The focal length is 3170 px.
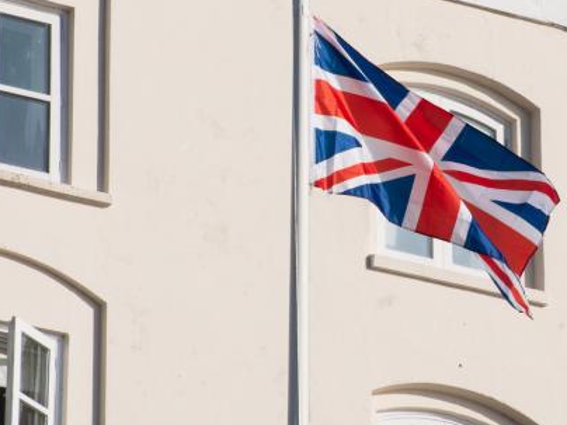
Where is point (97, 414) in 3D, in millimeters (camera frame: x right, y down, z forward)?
(-1202, 1306, 20516)

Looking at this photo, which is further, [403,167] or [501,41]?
[501,41]

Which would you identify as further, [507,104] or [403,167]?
[507,104]

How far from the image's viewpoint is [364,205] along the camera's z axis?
2231 cm

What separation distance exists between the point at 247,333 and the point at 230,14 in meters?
2.32

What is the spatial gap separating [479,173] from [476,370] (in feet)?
10.0

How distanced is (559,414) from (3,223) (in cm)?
448

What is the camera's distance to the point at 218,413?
20.9 m

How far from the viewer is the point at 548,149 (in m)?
23.2

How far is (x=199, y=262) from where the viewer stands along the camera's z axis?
21.3 m

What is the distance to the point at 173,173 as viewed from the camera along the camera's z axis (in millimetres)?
21401

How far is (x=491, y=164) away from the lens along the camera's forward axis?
64.1 ft

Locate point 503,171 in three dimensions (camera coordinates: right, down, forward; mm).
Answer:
(1357, -251, 19579)

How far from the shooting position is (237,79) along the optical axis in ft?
71.9

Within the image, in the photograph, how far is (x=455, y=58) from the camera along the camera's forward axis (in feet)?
75.4

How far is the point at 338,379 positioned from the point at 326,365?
130mm

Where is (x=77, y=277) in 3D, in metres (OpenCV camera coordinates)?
(-1.34, 0.42, 20.69)

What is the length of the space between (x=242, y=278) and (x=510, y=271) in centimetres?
259

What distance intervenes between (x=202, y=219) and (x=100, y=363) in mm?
1369

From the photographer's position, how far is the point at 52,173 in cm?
2107
